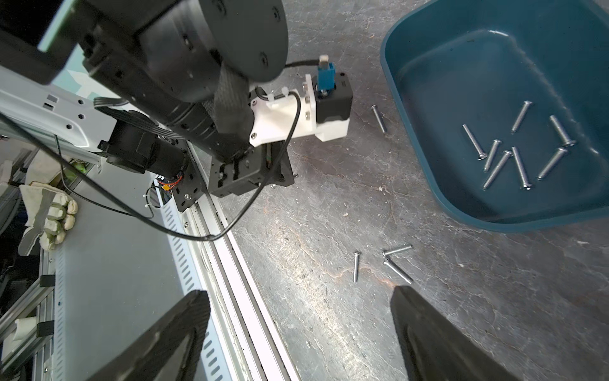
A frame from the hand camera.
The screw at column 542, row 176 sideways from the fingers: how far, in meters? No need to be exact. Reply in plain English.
Measured sideways from the fingers, the position of the screw at column 542, row 176 is 0.24 meters to the right.
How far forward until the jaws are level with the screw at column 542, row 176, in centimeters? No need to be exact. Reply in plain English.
The forward distance from the fingertips along the approach axis to the screw at column 542, row 176 is 13 centimeters.
